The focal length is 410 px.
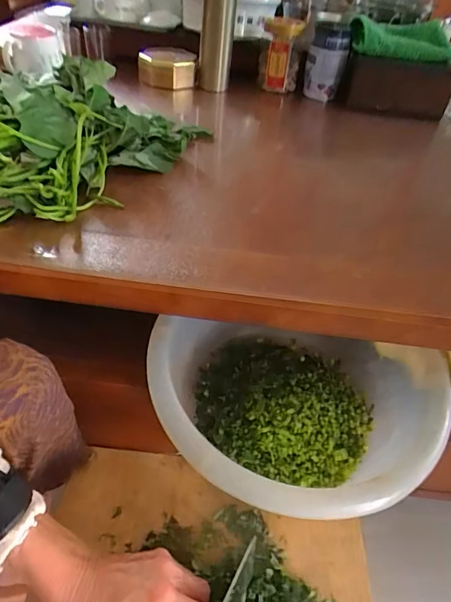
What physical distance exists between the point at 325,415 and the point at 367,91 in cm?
68.6

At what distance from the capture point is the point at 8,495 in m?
0.30

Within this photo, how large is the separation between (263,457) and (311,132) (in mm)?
761

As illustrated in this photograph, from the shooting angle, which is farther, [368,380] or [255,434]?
[368,380]

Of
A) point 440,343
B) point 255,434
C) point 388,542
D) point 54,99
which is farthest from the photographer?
point 388,542

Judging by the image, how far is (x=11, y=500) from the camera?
0.29m

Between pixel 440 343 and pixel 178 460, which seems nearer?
pixel 440 343

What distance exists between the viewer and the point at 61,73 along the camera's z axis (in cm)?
59.5

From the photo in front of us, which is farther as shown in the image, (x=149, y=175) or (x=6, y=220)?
(x=149, y=175)

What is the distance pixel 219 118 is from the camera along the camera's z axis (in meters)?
0.94

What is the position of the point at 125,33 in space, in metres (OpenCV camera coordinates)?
(-0.222, -0.592, 0.916)

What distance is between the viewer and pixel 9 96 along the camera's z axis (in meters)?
0.48

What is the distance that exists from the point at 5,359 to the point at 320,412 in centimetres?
34.4

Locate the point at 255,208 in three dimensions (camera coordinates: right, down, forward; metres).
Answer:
(0.088, -0.278, 1.240)

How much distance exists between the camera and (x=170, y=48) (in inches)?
35.55

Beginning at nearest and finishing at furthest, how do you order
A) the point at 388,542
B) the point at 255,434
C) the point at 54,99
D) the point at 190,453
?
the point at 190,453 < the point at 255,434 < the point at 54,99 < the point at 388,542

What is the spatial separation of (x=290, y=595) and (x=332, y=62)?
91.3cm

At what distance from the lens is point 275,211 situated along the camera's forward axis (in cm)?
127.4

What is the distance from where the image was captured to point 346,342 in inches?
23.21

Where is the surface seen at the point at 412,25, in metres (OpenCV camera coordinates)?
(0.399, -0.589, 0.884)

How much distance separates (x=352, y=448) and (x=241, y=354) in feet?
0.63

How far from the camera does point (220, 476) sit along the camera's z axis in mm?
368

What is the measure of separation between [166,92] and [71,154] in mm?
442
